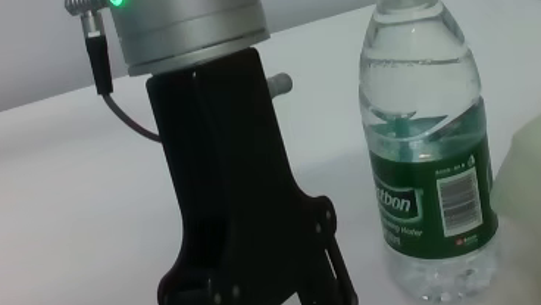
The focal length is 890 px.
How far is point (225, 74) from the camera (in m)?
0.30
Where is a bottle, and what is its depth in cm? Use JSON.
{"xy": [421, 86], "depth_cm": 40.7}
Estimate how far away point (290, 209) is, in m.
0.31
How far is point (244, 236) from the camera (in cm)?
30.1
